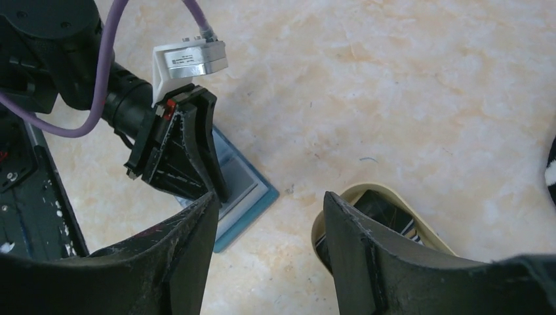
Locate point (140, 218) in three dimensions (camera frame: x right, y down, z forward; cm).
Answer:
(-18.7, 7.9, 38.2)

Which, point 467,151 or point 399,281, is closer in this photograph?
point 399,281

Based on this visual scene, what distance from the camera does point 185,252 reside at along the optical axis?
0.093m

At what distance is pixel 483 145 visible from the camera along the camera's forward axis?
0.308 metres

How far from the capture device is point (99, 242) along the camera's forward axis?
1.263ft

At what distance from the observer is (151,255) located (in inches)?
2.76

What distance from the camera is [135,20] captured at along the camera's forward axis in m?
0.521

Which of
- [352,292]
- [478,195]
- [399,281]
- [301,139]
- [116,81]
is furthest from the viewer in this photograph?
[301,139]

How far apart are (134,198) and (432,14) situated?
47.8cm

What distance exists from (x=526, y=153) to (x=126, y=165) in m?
0.411

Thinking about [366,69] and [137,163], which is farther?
[366,69]

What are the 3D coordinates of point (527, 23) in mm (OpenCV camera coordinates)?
(302, -165, 340)

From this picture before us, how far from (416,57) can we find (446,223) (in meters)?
0.209

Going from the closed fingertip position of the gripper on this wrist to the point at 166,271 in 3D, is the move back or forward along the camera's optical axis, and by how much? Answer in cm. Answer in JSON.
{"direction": "back", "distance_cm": 7.1}

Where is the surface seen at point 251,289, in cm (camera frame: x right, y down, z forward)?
(-3.0, 14.6, 31.8)

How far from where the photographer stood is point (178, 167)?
0.935 feet

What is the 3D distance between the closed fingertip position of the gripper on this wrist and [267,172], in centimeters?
21.0

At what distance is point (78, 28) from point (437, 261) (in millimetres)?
262

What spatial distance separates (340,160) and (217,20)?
31.8 cm

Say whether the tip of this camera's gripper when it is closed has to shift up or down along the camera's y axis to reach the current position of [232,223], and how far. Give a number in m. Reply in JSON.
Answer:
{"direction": "down", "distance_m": 0.055}

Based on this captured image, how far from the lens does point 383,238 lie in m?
0.088

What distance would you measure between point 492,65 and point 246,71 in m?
0.314

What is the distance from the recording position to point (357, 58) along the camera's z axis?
0.381 meters

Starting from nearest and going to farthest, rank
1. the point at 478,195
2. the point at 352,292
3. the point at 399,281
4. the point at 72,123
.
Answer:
the point at 399,281
the point at 352,292
the point at 478,195
the point at 72,123

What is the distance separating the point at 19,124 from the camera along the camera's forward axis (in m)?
0.490

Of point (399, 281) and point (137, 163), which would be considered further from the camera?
point (137, 163)

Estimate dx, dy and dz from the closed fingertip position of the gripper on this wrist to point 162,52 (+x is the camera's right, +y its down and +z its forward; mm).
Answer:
(-90, -108, 80)
